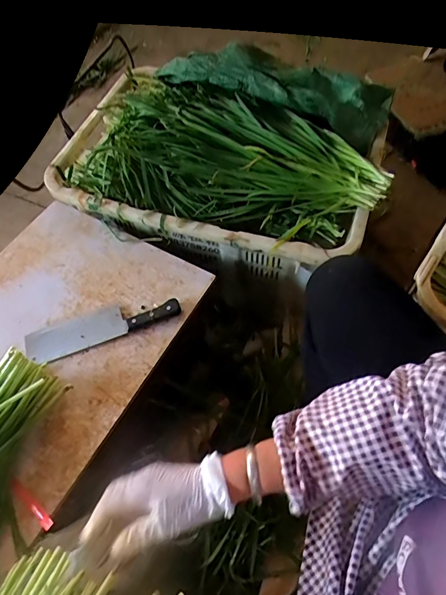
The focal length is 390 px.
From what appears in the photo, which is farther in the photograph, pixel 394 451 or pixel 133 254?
pixel 133 254

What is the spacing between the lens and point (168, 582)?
26.69 inches

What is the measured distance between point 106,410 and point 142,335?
133 millimetres

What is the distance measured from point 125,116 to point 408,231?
2.517 ft

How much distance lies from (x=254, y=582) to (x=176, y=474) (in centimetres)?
42.6

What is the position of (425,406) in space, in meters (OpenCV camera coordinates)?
(0.184, 0.099, 0.354)

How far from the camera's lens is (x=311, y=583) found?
42.9cm

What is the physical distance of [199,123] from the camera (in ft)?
2.383

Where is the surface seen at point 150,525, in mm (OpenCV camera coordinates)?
(-71, 225, 386)

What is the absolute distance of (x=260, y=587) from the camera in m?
0.677

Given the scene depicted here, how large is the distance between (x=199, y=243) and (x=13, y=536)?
549mm

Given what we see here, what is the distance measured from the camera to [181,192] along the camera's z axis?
76.3 cm

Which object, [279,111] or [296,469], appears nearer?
[296,469]

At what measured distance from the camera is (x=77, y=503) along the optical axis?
68.6cm

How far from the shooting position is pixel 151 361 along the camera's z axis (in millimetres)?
652

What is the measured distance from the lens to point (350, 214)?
0.763 meters

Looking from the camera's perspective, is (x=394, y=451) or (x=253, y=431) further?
(x=253, y=431)

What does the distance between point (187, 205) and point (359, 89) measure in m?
0.361

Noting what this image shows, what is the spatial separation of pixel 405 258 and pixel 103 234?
2.686 feet

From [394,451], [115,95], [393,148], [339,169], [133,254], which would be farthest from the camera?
[393,148]

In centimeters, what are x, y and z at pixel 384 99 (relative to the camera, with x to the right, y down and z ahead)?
(27.8, -33.9, 67.0)

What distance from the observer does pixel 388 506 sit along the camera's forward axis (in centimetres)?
46.1

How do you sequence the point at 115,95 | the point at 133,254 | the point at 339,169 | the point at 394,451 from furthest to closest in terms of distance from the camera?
1. the point at 115,95
2. the point at 133,254
3. the point at 339,169
4. the point at 394,451
